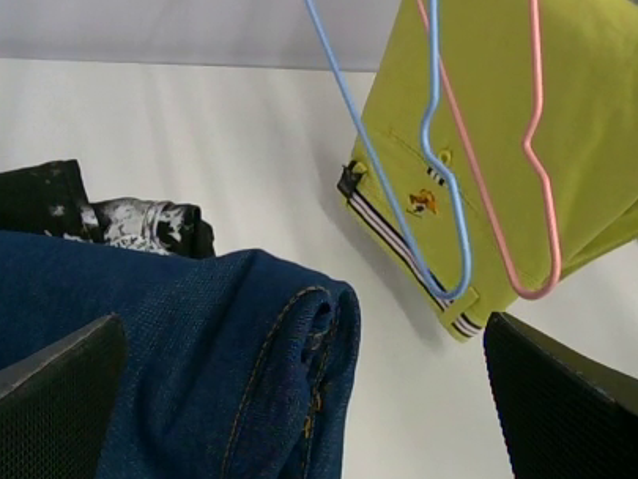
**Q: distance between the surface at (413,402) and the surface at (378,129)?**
About 9.9 inches.

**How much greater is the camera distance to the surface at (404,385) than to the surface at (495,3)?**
About 5.4 inches.

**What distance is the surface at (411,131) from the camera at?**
About 20.8 inches.

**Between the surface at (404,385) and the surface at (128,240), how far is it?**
About 12.4 inches.

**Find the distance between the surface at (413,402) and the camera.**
About 22.1 inches.

